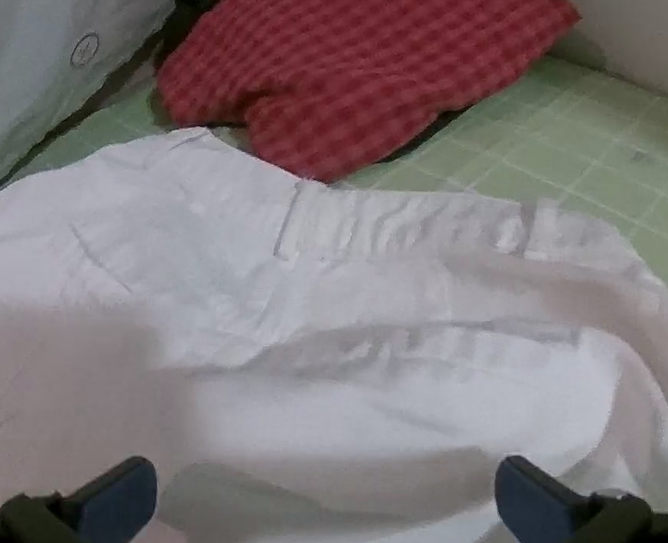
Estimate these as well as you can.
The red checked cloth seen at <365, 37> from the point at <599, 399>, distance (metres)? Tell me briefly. I'd say 0.278 meters.
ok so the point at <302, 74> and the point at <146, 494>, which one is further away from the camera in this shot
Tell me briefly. My answer is the point at <302, 74>.
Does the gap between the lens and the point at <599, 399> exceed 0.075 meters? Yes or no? yes
